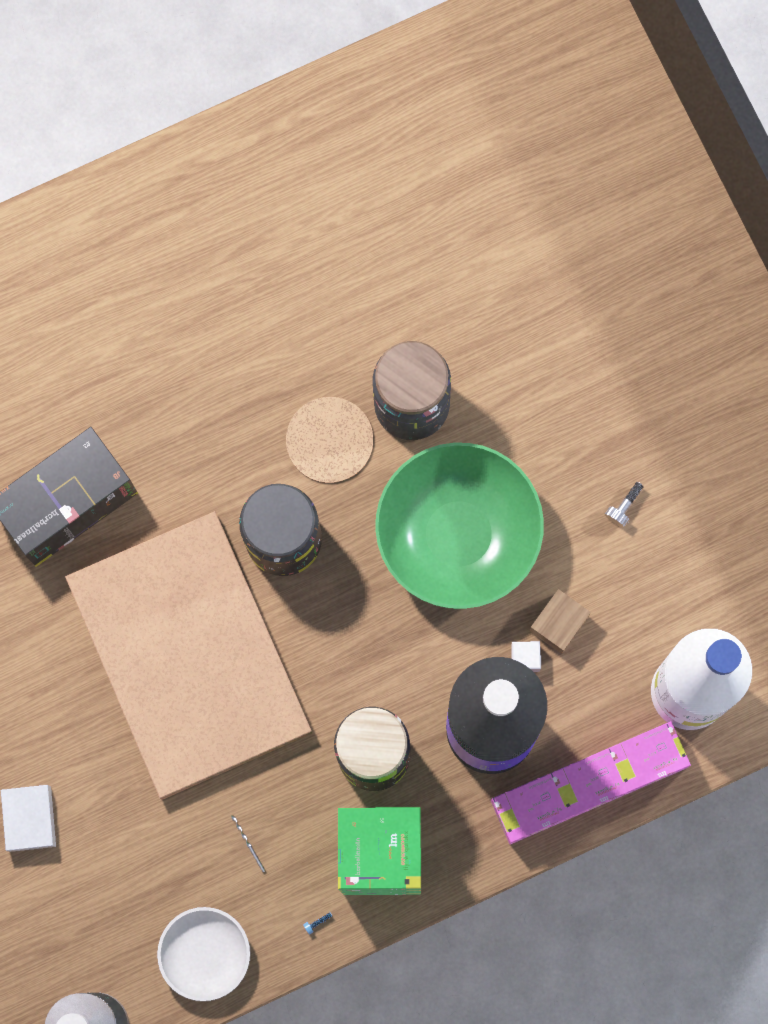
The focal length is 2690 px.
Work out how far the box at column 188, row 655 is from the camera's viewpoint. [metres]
It's 2.6 m away.
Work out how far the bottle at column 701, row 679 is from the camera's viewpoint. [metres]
It's 2.4 m away.
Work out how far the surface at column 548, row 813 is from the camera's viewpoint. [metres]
It's 2.6 m away.
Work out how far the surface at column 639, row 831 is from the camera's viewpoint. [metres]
It's 3.3 m away.
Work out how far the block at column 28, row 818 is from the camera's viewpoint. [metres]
It's 2.6 m away.
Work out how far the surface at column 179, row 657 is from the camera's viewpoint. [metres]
It's 2.6 m away.
